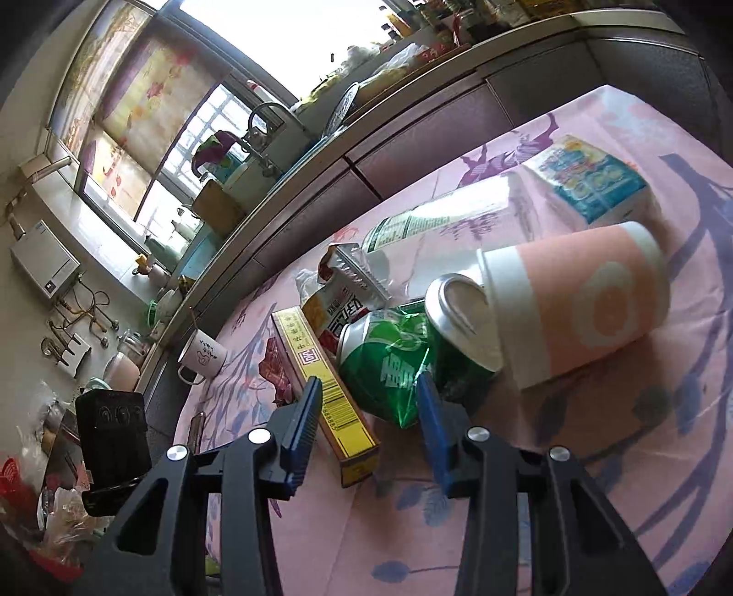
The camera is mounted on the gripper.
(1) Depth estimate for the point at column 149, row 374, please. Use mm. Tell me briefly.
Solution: The point at column 149, row 374 appears at a camera distance of 966 mm.
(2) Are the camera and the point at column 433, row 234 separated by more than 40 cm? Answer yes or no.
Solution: no
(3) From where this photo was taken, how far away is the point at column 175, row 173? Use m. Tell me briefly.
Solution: The distance from the camera to the point at column 175, row 173 is 1.14 m.
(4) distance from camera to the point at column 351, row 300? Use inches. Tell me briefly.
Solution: From the lens, the point at column 351, row 300 is about 8 in away.
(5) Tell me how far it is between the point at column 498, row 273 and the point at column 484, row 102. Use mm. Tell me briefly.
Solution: Straight-line distance, the point at column 498, row 273 to the point at column 484, row 102: 625 mm.
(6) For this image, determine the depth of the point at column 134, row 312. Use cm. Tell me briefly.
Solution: The point at column 134, row 312 has a depth from the camera of 130 cm.
